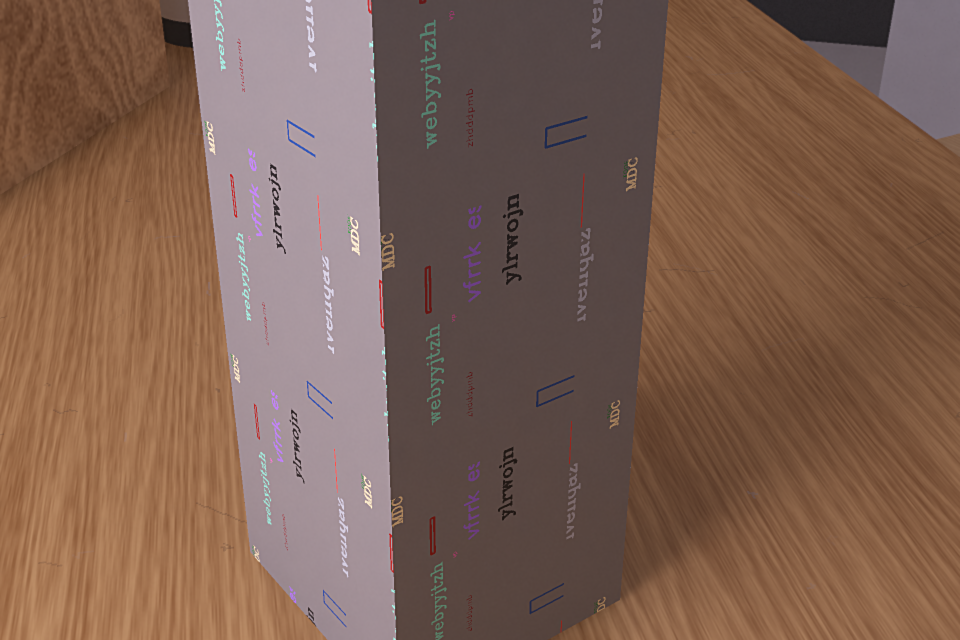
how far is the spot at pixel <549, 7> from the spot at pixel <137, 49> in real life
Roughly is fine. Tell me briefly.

Best guess: 45 cm.

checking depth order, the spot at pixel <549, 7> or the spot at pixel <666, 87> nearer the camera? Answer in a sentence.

I'd say the spot at pixel <549, 7>.

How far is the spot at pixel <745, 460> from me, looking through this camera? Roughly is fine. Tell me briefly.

Estimated at 38 cm.

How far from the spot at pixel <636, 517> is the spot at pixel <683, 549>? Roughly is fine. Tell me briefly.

approx 2 cm

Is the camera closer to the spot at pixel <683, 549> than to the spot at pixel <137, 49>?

yes

